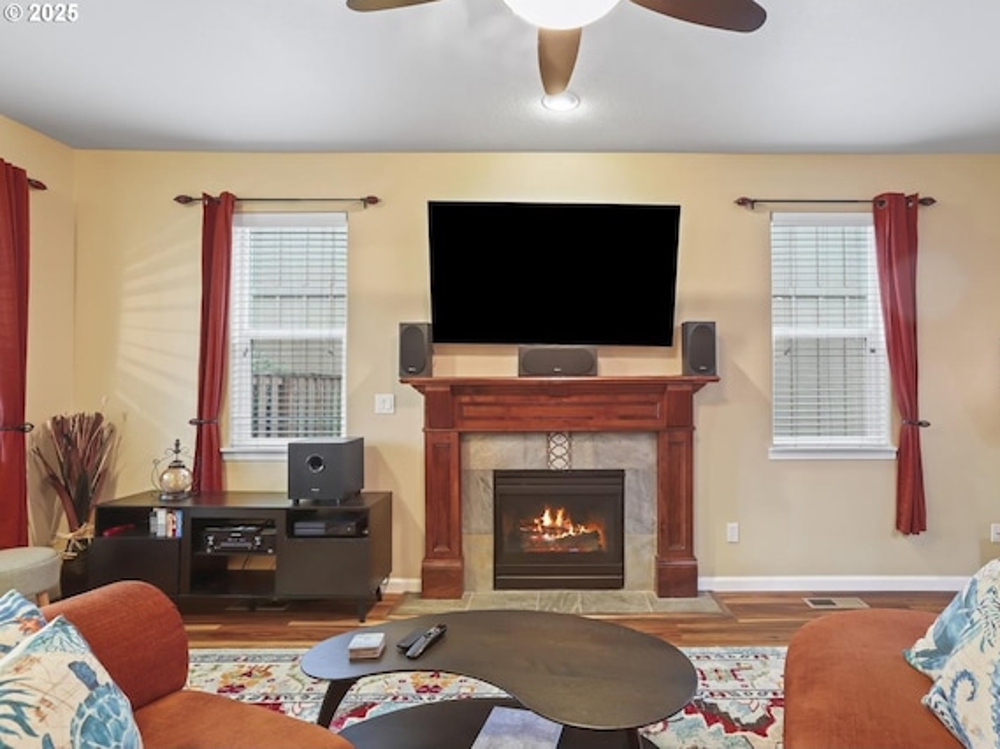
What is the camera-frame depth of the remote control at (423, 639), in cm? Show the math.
Opposite edges: (407, 658), (444, 624)
Real span parallel to the image plane ~ 16.2 cm
Span in the image = sqrt((444 - 407)**2 + (658 - 624)**2) = 50 px
Focal length ~ 590 px
Distance from the camera = focal length * real span / span in the image = 590 * 16.2 / 50 = 191.2 cm
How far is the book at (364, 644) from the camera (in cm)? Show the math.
Opposite edges: (347, 645), (385, 645)
Real span parallel to the image plane ~ 11.4 cm
Span in the image = 385 - 347 = 38 px
Distance from the camera = focal length * real span / span in the image = 590 * 11.4 / 38 = 177.0 cm
